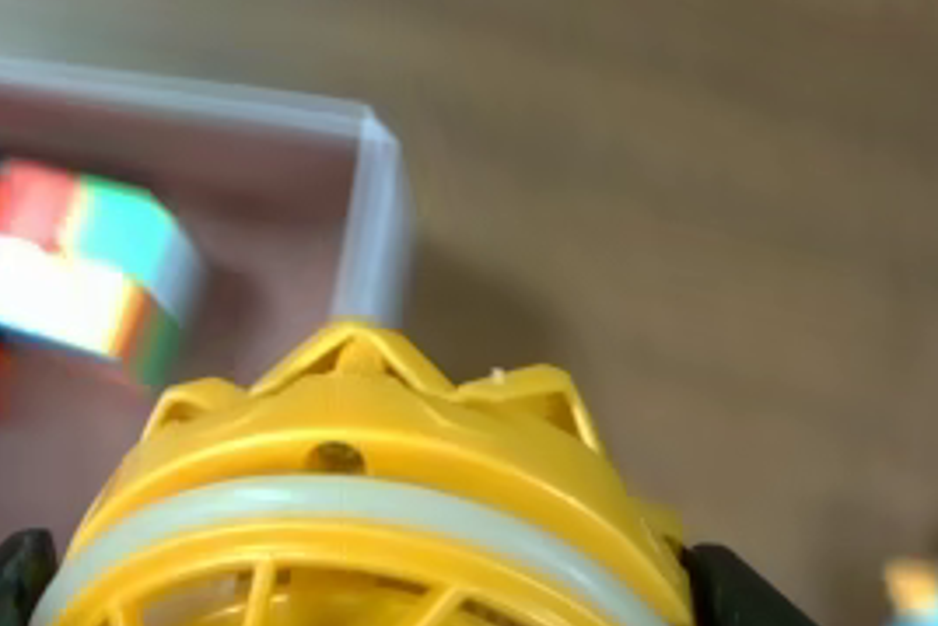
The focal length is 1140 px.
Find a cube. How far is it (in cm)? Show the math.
Position in the image: (78, 267)
Opposite edges: (56, 340), (115, 182)
Apparent size = √((115 − 56)² + (340 − 182)²) = 169 px
Real size ≈ 5.0 cm
Depth = focal length × real size / apparent size = 1140 × 5.0 / 169 = 33.7 cm
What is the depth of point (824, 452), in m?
0.35
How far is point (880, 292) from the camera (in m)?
0.37
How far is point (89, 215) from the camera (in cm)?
34.4
